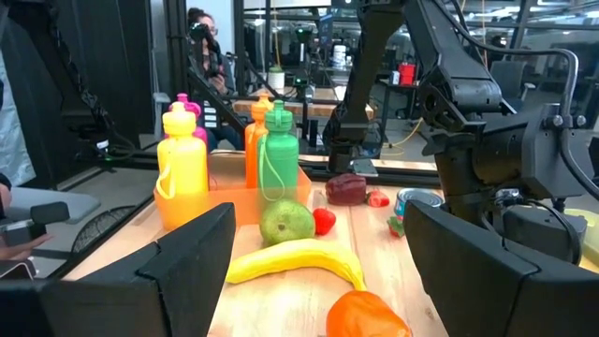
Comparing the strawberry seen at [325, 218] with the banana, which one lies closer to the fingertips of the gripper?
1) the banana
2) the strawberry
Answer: 1) the banana
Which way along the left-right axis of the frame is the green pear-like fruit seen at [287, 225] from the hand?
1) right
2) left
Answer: 2) left
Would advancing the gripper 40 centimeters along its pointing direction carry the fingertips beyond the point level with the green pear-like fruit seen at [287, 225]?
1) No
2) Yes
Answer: 2) Yes
